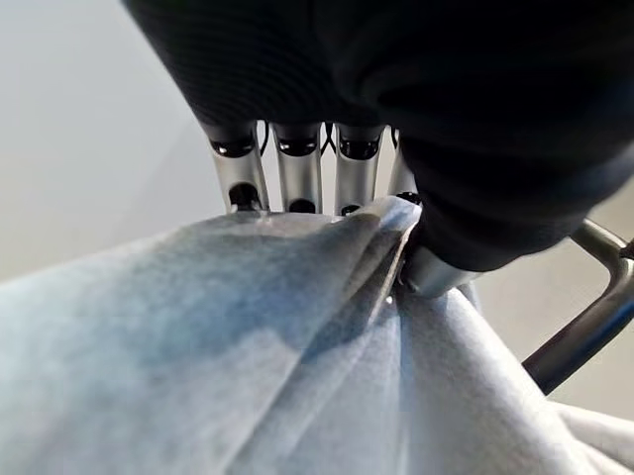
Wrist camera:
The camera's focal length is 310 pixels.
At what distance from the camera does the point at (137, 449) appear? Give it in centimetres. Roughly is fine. 7 centimetres
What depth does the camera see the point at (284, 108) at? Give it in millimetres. 76 millimetres
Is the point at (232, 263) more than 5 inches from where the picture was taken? no
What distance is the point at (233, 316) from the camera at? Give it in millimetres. 87 millimetres
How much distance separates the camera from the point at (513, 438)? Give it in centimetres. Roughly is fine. 9 centimetres
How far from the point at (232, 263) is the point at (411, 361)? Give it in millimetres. 64 millimetres
